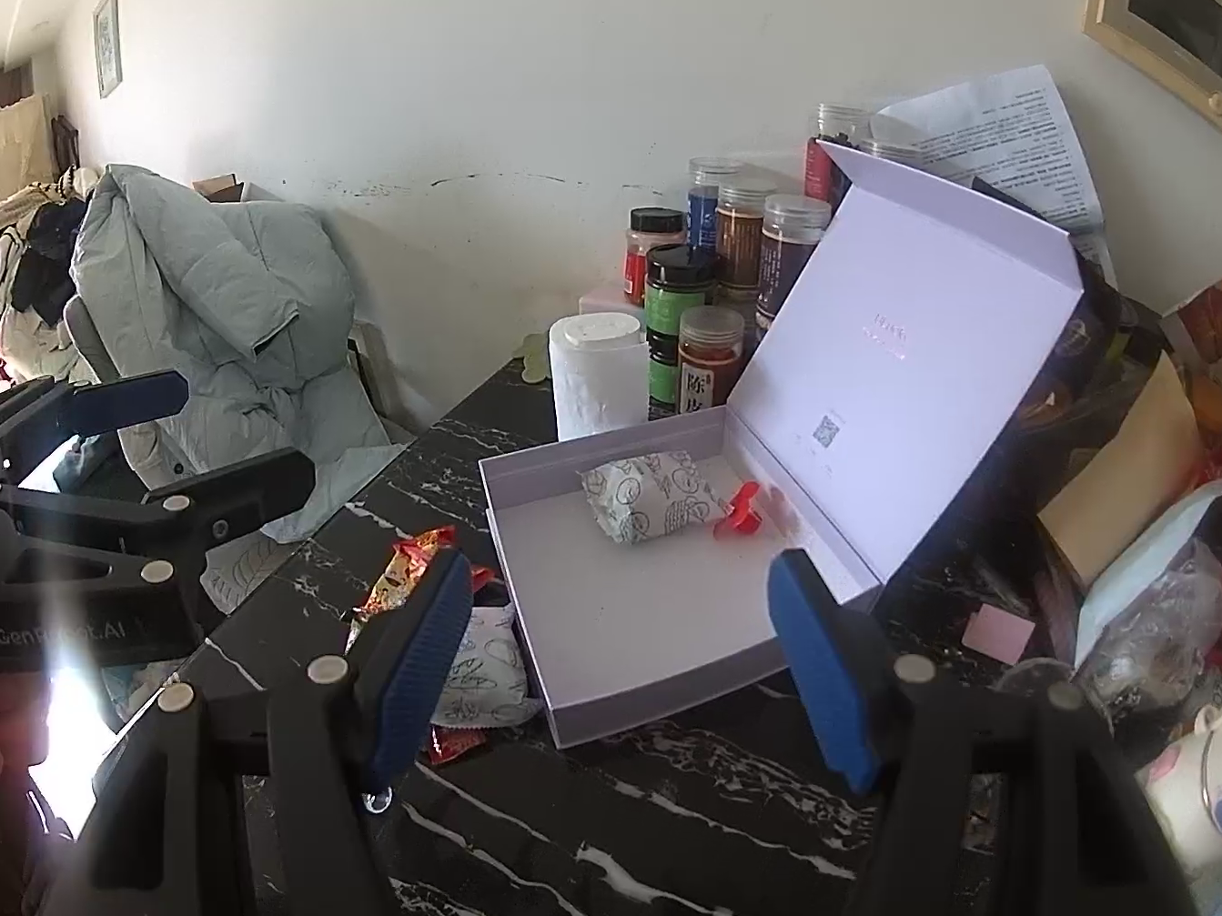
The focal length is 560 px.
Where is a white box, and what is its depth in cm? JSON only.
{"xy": [909, 341], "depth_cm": 34.5}
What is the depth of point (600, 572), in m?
0.413
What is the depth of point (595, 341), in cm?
44.9
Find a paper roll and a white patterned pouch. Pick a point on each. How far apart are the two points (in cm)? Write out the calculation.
Paper roll: at (596, 353), depth ≈ 44.0 cm
White patterned pouch: at (641, 497), depth ≈ 42.1 cm
Difference across the image ≈ 11.6 cm
Depth difference = 44.0 - 42.1 = 1.9 cm
Total distance = √(difference across the image² + depth difference²) = √(11.6² + 1.9²) = 11.8 cm
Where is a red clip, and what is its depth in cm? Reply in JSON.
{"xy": [742, 521], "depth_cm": 42.5}
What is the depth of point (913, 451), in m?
0.327
